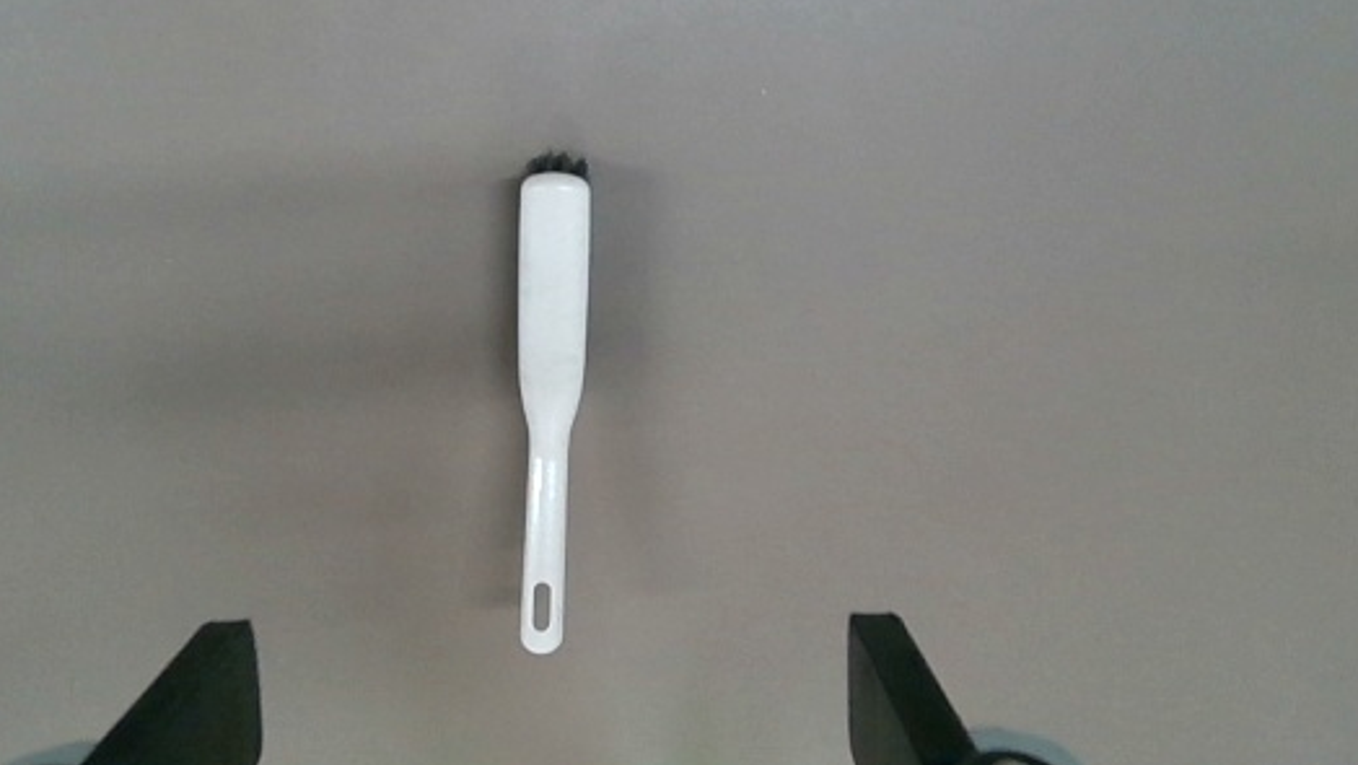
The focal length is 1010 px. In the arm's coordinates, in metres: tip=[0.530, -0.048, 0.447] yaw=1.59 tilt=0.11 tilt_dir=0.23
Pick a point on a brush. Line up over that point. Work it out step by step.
Brush: pixel (545, 343)
Going straight down, the gripper lands at: (577, 214)
Error right in the image ~ -0.019 m
Error up in the image ~ -0.075 m
Image right, in the arm's axes = (cos(yaw), sin(yaw)) = (cos(1.59), sin(1.59)) = (-0.019, 1.000)
Image up, in the arm's axes = (-sin(yaw), cos(yaw)) = (-1.000, -0.019)
Move = error right * image right + error up * image up = -0.019 * (-0.019, 1.000) + (-0.075) * (-1.000, -0.019) = (0.075, -0.018) m
Target = tip + move = (0.530, -0.048) + (0.075, -0.018) = (0.605, -0.066) m
Length of the move = sqrt(0.075**2 + (-0.018)**2) = 0.077 m
Lined up to begin with (within 0.02 m)? 0.077 >= 0.02, so no
